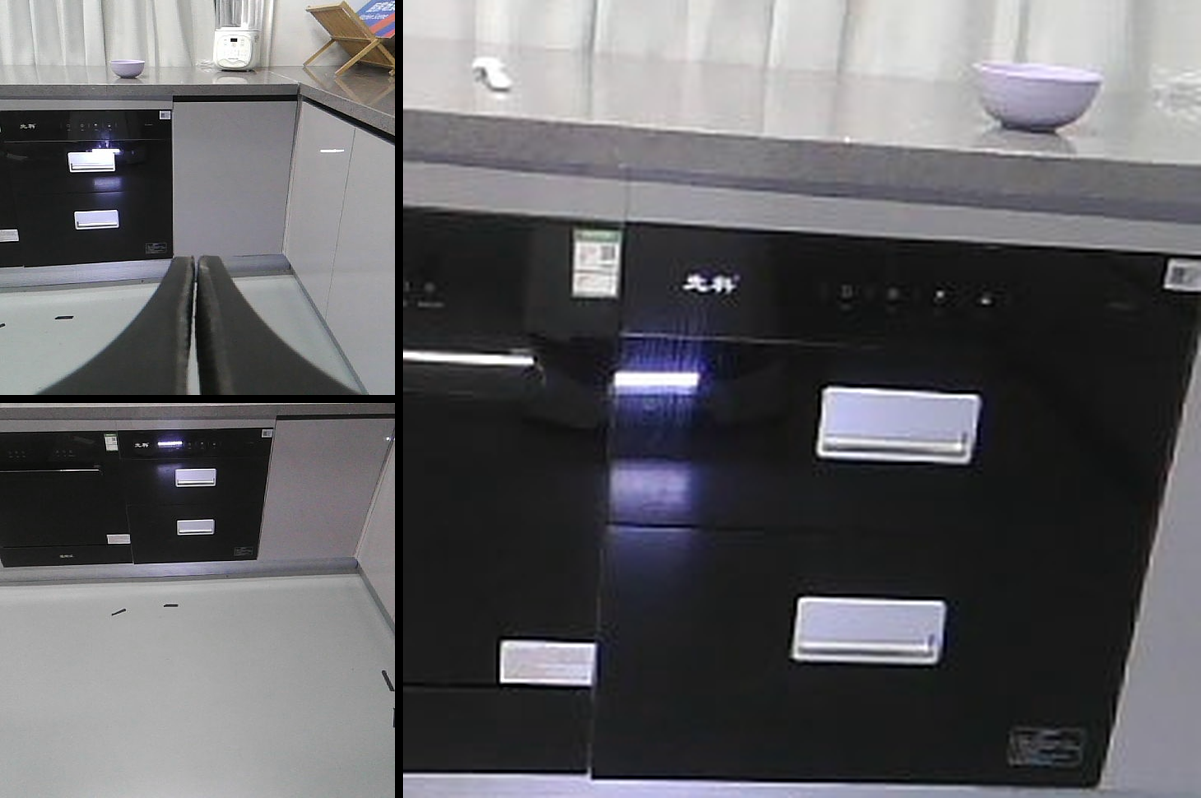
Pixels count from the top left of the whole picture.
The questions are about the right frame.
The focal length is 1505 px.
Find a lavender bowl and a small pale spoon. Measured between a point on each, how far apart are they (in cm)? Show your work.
Lavender bowl: at (1041, 92), depth ≈ 152.3 cm
Small pale spoon: at (492, 77), depth ≈ 155.3 cm
Difference in the image plane ≈ 55.7 cm
Depth difference = 155.3 - 152.3 = 3.0 cm
Total distance = √(difference in the image plane² + depth difference²) = √(55.7² + 3.0²) = 55.8 cm
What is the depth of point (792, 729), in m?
1.674
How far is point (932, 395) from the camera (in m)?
1.528
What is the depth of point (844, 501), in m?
1.565
